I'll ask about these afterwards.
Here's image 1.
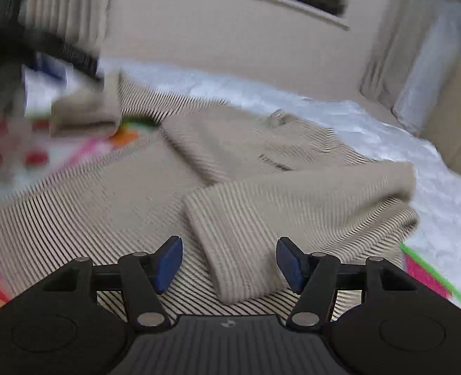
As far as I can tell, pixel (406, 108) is 45.3 inches from the camera.
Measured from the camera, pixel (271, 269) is 5.5 inches away.
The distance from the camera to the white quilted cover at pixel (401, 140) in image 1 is 22.4 inches.
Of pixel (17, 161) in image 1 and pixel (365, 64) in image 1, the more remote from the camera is pixel (365, 64) in image 1.
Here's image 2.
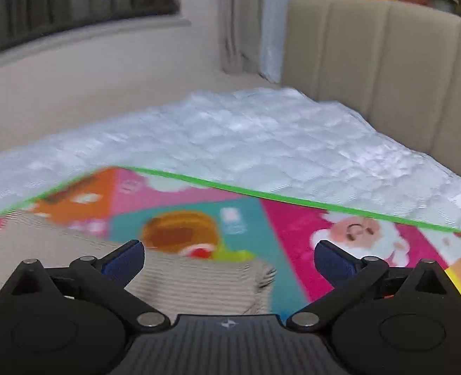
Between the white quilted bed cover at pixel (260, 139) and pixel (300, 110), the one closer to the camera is the white quilted bed cover at pixel (260, 139).
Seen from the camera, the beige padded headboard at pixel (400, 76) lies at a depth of 18.2 inches.
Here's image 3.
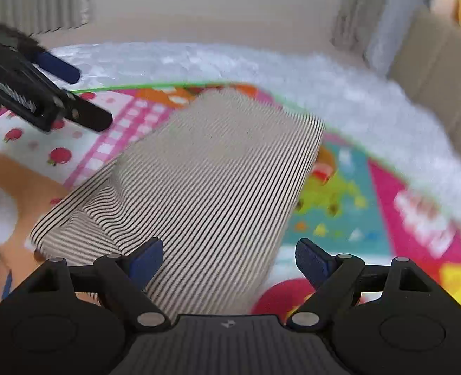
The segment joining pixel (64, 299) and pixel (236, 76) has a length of 19.9 inches.
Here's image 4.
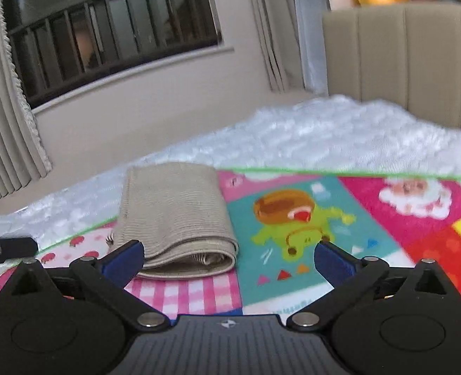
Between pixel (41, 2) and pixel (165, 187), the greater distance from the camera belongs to pixel (41, 2).
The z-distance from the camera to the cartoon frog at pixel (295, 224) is 13.3 inches.
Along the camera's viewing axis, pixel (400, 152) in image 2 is 18.0 inches out.
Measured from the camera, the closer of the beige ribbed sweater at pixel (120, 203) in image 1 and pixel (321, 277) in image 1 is pixel (321, 277) in image 1.
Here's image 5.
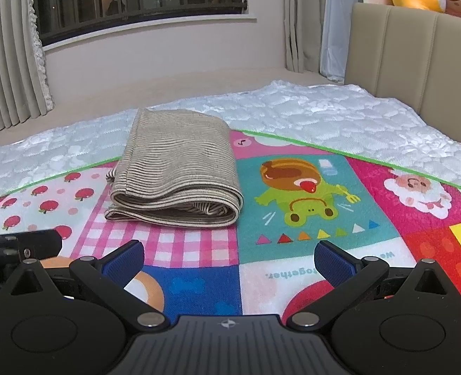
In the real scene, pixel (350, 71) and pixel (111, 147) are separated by 32.8 inches, point to point.
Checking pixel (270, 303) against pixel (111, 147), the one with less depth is pixel (270, 303).
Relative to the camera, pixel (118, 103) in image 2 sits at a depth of 41.6 inches.
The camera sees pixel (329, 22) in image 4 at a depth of 29.5 inches.
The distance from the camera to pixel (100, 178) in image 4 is 24.8 inches.
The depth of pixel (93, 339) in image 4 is 1.8 inches.
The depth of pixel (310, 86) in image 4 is 59.1 inches.
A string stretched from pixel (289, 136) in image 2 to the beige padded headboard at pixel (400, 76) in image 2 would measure 12.2 inches.
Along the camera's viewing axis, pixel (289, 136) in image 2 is 19.5 inches out.
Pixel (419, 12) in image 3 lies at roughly 22.1 inches from the camera.
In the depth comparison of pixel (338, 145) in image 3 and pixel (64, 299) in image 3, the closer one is pixel (64, 299) in image 3.
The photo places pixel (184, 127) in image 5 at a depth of 14.0 inches.
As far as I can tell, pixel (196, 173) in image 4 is 15.0 inches from the camera.
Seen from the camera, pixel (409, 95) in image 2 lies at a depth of 18.0 inches.
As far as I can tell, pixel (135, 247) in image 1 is 5.9 inches from the camera.
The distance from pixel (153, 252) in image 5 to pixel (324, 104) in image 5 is 21.9 inches.
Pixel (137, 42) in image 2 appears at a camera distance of 47.8 inches.
